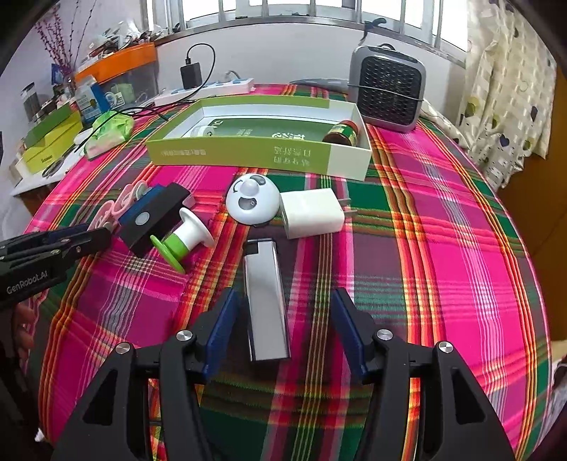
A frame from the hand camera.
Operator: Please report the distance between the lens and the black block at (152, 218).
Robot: 139 mm
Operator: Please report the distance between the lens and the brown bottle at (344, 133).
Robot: 192 mm
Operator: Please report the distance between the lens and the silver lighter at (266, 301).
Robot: 115 mm
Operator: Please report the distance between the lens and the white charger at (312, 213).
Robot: 141 mm
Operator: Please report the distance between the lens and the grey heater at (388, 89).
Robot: 229 mm
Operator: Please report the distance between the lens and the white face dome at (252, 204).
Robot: 152 mm
